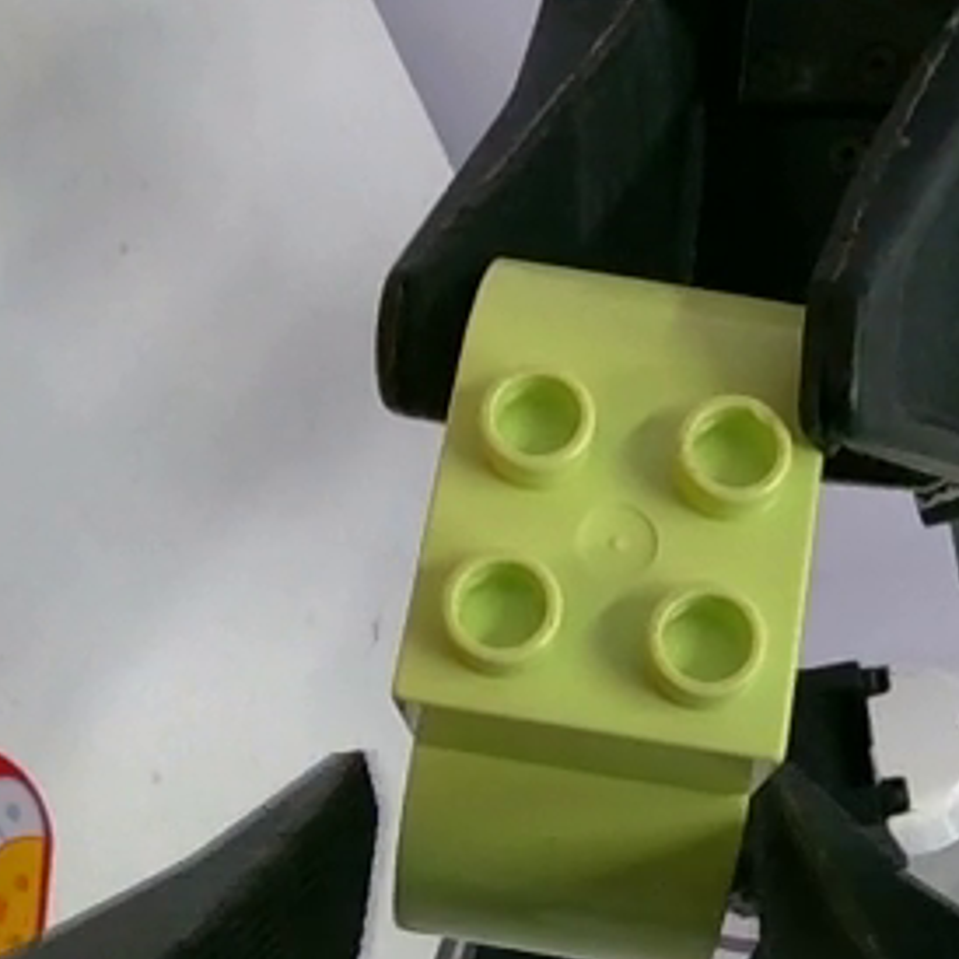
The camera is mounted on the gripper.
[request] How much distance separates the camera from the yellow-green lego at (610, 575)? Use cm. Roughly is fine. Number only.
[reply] 11
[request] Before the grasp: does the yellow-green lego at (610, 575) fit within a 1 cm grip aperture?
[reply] no
